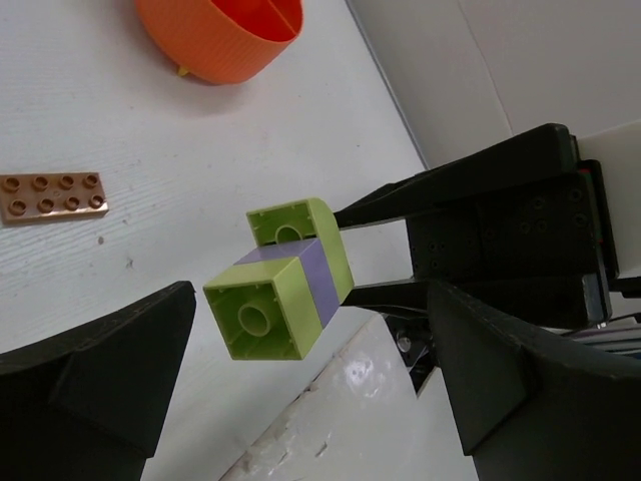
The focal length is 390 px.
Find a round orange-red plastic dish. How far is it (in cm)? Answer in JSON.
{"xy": [221, 40], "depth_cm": 33.8}
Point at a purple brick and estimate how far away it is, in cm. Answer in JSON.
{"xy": [307, 250], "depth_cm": 14.6}
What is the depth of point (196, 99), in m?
0.394
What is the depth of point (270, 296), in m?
0.135
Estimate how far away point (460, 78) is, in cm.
70.7
